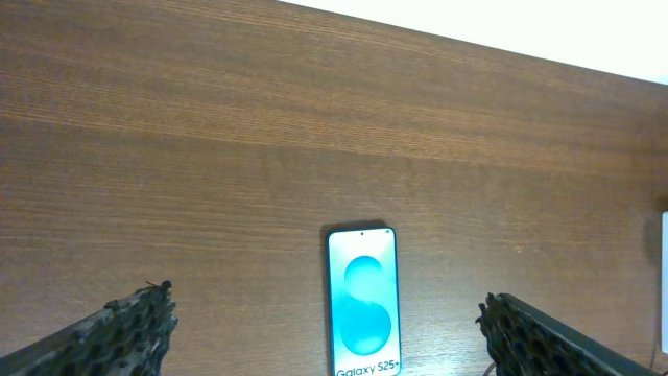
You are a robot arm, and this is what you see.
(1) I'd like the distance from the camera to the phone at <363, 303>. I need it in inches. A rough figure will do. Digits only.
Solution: 14
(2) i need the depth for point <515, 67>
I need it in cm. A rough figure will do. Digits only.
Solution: 43
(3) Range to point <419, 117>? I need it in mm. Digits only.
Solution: 388
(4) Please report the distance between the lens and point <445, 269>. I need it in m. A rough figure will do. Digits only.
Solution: 0.39
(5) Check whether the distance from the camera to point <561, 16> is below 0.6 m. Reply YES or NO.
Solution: YES
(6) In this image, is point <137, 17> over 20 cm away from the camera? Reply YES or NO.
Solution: YES
